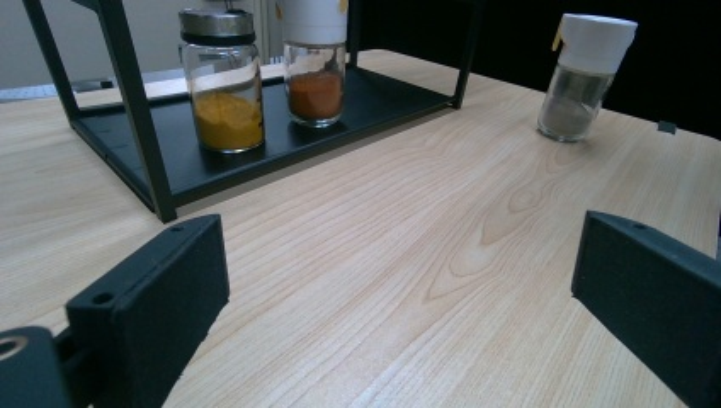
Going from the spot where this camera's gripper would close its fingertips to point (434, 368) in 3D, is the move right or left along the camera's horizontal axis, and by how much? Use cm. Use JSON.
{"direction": "right", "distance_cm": 2.6}

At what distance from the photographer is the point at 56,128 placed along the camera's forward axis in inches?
14.49

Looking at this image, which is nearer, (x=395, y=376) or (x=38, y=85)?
(x=395, y=376)

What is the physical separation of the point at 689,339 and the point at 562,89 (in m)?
0.467

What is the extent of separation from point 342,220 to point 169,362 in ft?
0.695

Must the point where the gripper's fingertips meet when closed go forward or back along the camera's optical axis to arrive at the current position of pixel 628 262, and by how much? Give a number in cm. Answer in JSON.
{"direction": "back", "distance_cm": 3.3}

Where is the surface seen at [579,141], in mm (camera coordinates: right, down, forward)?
(290, -84, 488)

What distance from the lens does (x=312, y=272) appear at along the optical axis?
0.226 metres

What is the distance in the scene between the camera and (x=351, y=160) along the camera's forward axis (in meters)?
0.370

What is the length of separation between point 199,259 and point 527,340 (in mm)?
185

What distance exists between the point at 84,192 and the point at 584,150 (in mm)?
530

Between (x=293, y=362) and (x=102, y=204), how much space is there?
0.195 meters

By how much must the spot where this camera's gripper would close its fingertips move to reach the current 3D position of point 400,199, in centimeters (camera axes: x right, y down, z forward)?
(2.4, -1.2, 19.9)

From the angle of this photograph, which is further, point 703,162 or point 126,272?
point 703,162

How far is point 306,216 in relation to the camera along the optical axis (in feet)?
0.908

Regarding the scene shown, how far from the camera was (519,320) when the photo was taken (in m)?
0.212

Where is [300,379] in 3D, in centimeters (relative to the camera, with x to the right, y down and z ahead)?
(-2.7, 7.9, 16.7)

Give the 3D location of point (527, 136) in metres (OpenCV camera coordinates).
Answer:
(0.222, -0.090, 0.488)

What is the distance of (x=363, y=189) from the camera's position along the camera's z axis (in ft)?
1.051

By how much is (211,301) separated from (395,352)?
123 mm

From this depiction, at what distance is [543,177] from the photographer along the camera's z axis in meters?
0.385

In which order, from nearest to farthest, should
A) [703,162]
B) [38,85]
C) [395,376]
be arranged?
[395,376]
[703,162]
[38,85]

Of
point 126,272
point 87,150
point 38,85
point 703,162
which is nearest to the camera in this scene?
point 126,272

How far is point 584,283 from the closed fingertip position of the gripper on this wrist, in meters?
0.053

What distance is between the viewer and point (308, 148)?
35.5 cm

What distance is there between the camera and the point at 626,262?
8.1 cm

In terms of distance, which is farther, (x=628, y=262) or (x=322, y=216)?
(x=322, y=216)
